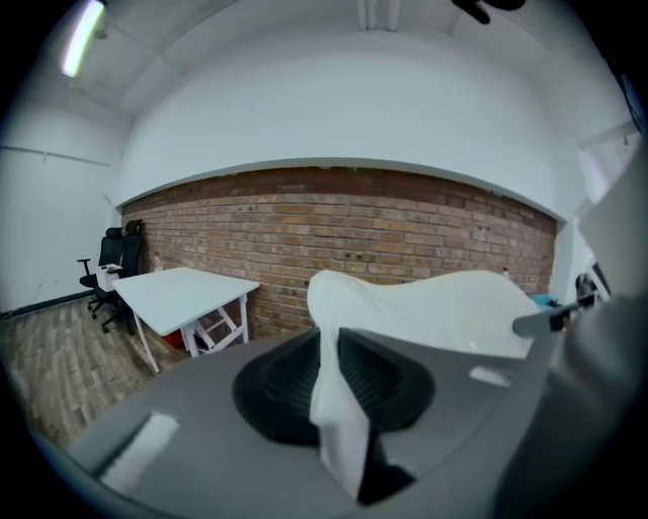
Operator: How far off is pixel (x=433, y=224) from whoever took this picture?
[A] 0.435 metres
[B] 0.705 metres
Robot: [B]
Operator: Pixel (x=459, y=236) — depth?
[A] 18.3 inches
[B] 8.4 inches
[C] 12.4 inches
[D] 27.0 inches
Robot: [D]
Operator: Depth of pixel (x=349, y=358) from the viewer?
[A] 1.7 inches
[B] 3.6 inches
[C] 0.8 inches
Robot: [B]
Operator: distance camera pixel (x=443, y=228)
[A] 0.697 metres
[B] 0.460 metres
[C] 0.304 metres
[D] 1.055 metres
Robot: [A]
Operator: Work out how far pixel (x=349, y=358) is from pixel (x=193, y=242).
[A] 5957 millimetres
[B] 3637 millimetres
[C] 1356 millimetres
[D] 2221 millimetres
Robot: [C]
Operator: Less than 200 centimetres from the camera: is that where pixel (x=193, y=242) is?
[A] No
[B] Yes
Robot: [B]
